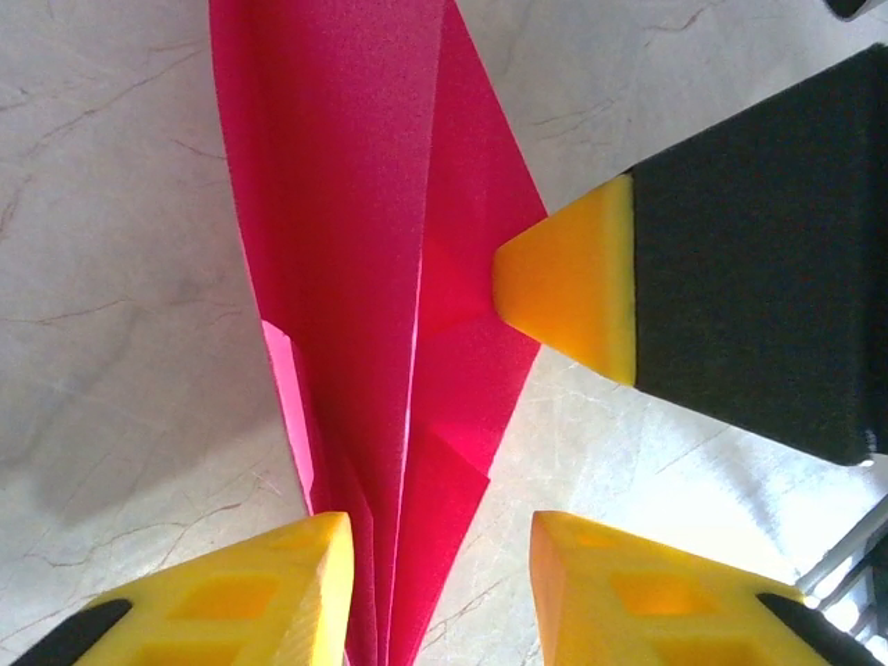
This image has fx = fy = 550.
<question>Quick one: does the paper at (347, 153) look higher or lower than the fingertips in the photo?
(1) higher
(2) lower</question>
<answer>(1) higher</answer>
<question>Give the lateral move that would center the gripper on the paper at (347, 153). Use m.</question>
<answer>left 0.018 m</answer>
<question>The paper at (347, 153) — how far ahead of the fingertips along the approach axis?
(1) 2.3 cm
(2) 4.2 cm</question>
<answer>(2) 4.2 cm</answer>
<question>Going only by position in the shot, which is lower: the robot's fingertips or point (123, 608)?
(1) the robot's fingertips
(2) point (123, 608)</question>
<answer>(2) point (123, 608)</answer>
